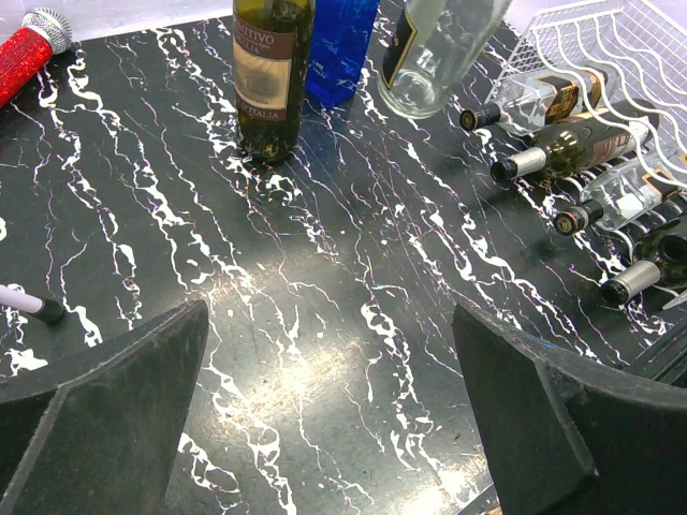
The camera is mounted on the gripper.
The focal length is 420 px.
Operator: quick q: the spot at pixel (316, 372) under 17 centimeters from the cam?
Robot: No
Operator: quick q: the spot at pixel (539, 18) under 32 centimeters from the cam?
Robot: No
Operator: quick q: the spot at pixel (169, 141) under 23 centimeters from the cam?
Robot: No
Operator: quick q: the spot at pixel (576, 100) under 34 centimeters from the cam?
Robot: No
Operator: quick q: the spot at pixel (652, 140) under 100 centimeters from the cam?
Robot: Yes
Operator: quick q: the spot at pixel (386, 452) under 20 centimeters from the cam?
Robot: No
